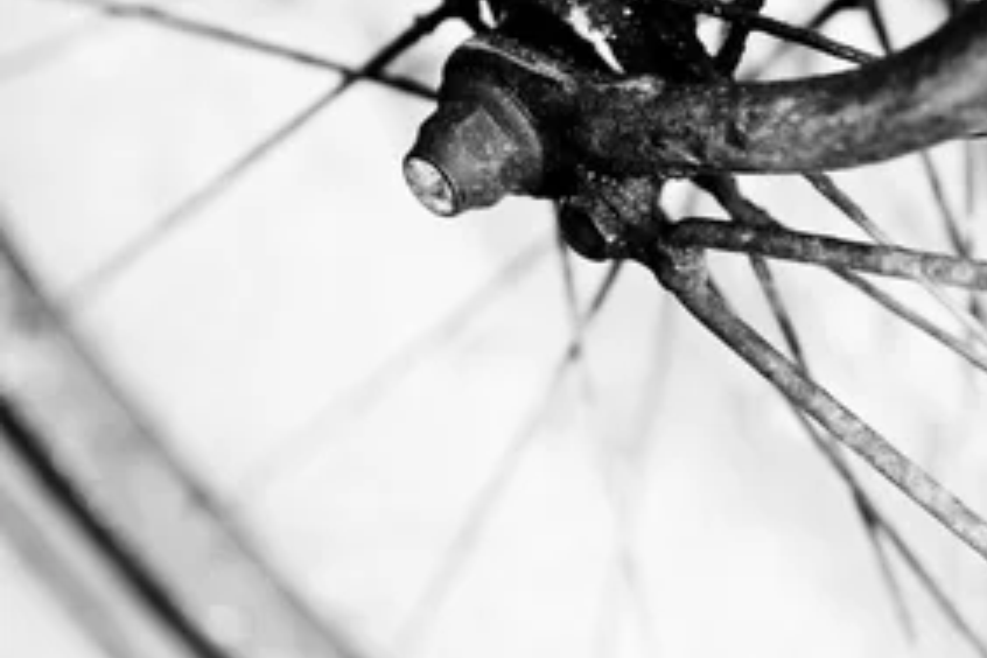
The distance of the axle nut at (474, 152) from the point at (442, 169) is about 4 millimetres.
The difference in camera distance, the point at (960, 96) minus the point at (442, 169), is -34 millimetres.
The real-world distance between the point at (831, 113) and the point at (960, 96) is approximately 16 millimetres.
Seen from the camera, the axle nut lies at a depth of 201 millimetres.
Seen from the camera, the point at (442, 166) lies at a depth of 201 millimetres.
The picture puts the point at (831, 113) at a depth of 178 millimetres.
